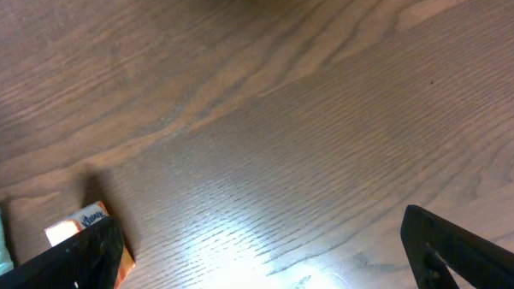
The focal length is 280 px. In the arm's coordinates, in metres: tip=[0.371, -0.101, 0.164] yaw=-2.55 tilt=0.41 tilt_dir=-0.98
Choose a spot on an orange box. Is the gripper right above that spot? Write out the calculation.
Orange box: at (64, 229)
Where the gripper would land: (255, 167)
Gap right in the image: about -0.158 m
Gap up in the image: about -0.048 m
Image right, in the arm's axes = (cos(yaw), sin(yaw)) = (cos(-2.55), sin(-2.55)) = (-0.830, -0.558)
Image up, in the arm's axes = (-sin(yaw), cos(yaw)) = (0.558, -0.830)
Move = gap right * image right + gap up * image up = -0.158 * (-0.830, -0.558) + (-0.048) * (0.558, -0.830) = (0.104, 0.128) m
Goal = tip + move = (0.371, -0.101) + (0.104, 0.128) = (0.475, 0.027) m
Length of the move = sqrt(0.104^2 + 0.128^2) = 0.165 m
Lined up (within 0.02 m)? 0.165 >= 0.02, so no
